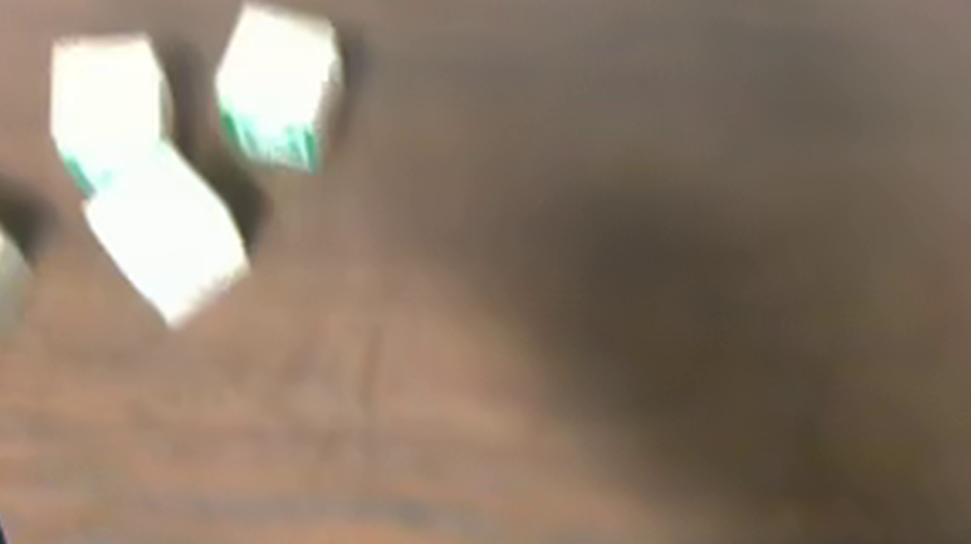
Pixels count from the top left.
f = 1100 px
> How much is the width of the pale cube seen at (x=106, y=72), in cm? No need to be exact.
Roughly 4 cm.
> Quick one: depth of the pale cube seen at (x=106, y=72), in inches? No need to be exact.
Somewhere near 14 in.
